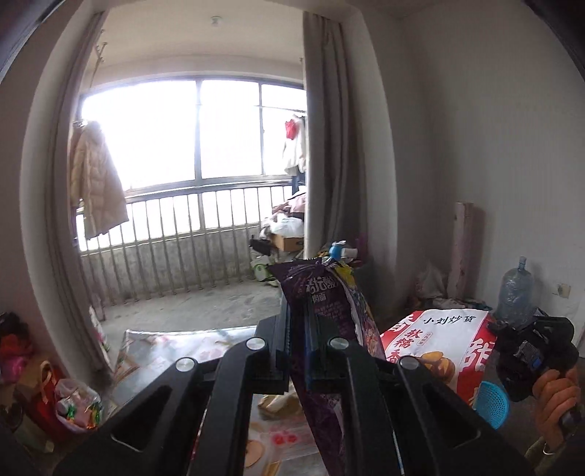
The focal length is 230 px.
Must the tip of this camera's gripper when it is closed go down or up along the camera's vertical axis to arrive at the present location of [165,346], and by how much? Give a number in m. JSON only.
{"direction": "down", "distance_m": 0.250}

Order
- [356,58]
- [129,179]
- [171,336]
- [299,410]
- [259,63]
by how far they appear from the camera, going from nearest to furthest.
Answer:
[299,410] → [171,336] → [356,58] → [129,179] → [259,63]

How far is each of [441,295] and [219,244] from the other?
2.080 m

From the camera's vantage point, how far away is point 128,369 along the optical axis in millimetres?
399

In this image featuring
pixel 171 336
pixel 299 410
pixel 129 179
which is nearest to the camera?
pixel 299 410

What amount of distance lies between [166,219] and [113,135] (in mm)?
1108

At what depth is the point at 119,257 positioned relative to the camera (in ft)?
5.754

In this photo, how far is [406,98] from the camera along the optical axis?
1.250 m

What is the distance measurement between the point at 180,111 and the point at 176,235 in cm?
134.0

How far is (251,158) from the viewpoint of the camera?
2336mm

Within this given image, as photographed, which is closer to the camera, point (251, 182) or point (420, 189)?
point (420, 189)

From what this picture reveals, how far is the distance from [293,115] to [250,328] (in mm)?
2111

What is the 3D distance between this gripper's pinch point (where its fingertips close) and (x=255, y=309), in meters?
1.722

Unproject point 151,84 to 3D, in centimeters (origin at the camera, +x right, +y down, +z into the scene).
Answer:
(-155.9, -179.3, 161.7)

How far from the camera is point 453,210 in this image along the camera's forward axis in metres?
1.281

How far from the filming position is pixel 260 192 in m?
2.356

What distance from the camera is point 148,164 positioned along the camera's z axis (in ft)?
5.878

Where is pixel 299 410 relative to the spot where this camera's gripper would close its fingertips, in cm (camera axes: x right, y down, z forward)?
(1.3, 24.7, 18.4)

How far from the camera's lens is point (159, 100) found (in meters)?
1.723

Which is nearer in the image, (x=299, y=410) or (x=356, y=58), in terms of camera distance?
(x=299, y=410)

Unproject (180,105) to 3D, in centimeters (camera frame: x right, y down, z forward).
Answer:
(-120.7, -153.1, 185.7)

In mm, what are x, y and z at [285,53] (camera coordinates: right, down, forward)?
(-94, -2442, 2055)

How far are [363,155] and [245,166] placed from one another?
135.5cm

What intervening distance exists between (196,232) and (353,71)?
80.61 inches

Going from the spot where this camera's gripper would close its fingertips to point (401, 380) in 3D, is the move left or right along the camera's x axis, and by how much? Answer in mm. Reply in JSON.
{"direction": "right", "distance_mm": 36}

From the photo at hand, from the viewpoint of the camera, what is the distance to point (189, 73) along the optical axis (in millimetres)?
1776

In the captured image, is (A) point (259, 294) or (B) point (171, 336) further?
(A) point (259, 294)
